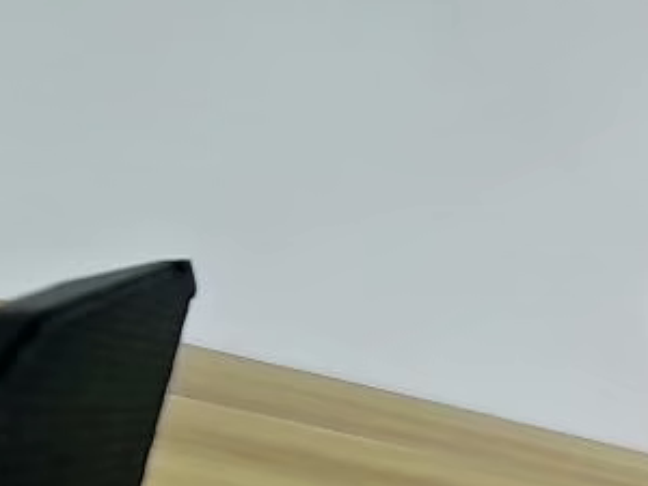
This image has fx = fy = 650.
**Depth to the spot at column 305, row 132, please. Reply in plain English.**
From the viewpoint of this photo, the spot at column 305, row 132 is 55.9 centimetres away.

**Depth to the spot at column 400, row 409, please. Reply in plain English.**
From the viewpoint of this photo, the spot at column 400, row 409 is 57.8 centimetres away.

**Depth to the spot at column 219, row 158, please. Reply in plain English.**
From the viewpoint of this photo, the spot at column 219, row 158 is 56.5 centimetres away.

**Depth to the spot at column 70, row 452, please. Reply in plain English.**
From the viewpoint of this photo, the spot at column 70, row 452 is 7.2 centimetres away.

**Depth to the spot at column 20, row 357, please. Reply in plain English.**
From the viewpoint of this photo, the spot at column 20, row 357 is 6.3 centimetres away.

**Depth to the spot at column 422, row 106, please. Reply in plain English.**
From the viewpoint of this photo, the spot at column 422, row 106 is 55.0 centimetres away.

